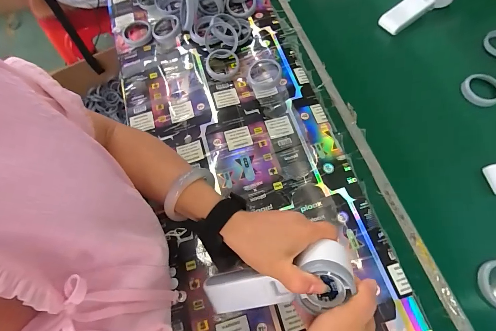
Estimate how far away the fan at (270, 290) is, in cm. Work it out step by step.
Opposite edges: (214, 310), (352, 265)
Physical span ≈ 15.6 cm
Apparent span = √((352 − 214)² + (310 − 265)²) = 145 px
Focal length ≈ 280 px
Depth = focal length × physical span / apparent span = 280 × 15.6 / 145 = 30.1 cm
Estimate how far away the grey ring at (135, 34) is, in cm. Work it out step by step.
Opposite edges: (122, 34), (152, 34)
Physical span ≈ 5.8 cm
Apparent span = 152 − 122 = 30 px
Depth = focal length × physical span / apparent span = 280 × 5.8 / 30 = 54.1 cm
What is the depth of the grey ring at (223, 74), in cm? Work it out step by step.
Opposite edges: (205, 65), (240, 65)
Physical span ≈ 6.1 cm
Apparent span = 240 − 205 = 35 px
Depth = focal length × physical span / apparent span = 280 × 6.1 / 35 = 48.8 cm
